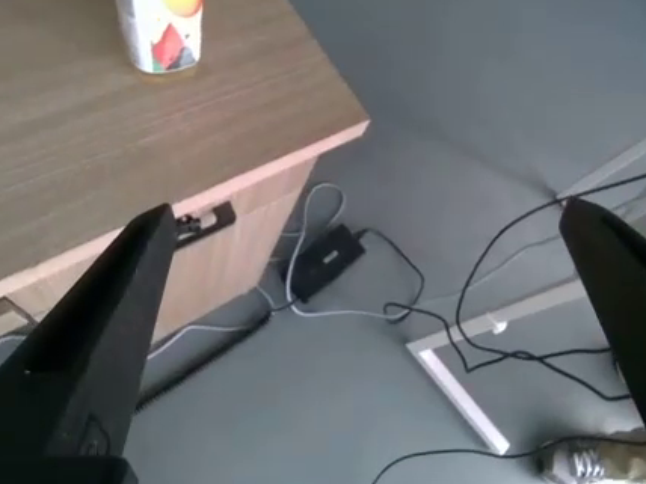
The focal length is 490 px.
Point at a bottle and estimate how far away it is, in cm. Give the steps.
Position in the image: (160, 18)
Opposite edges: (121, 24), (201, 24)
Apparent span = 201 - 121 = 80 px
Physical span ≈ 6.2 cm
Depth = focal length · physical span / apparent span = 490 · 6.2 / 80 = 38.0 cm
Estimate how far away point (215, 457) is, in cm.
102.9
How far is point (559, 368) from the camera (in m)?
1.344
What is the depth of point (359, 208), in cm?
139.7
